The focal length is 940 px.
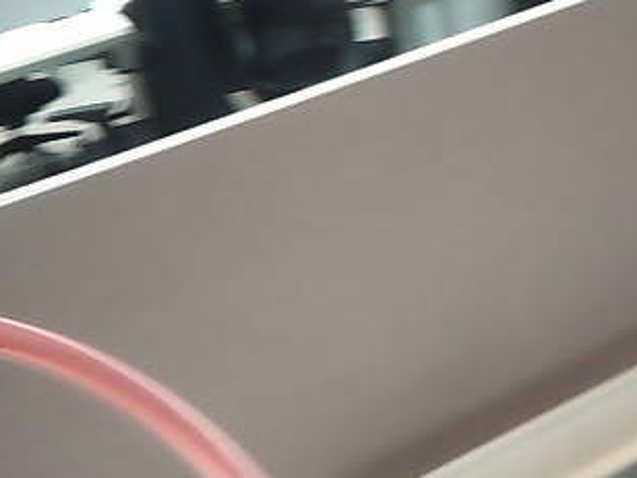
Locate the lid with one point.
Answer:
(27, 352)

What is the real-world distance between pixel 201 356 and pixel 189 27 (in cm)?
246.4

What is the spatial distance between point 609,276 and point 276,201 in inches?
11.85

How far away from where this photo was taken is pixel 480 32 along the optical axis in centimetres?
64.9

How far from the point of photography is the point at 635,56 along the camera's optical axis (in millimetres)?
698

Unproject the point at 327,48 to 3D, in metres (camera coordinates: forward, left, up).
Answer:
(3.472, -0.034, 0.706)

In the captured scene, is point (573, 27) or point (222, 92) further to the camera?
point (222, 92)

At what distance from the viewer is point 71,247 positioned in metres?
0.55

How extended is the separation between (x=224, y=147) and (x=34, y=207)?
12.0 cm

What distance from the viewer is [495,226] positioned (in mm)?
687

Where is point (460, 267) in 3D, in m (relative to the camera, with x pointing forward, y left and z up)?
(0.683, -0.103, -0.021)

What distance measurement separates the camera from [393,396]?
692mm

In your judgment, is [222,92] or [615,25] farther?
[222,92]

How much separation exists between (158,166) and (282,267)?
111mm

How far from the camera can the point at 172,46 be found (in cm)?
290.9

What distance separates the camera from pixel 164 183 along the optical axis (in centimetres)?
56.7

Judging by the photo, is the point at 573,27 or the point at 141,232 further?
the point at 573,27

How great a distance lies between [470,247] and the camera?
0.68 m
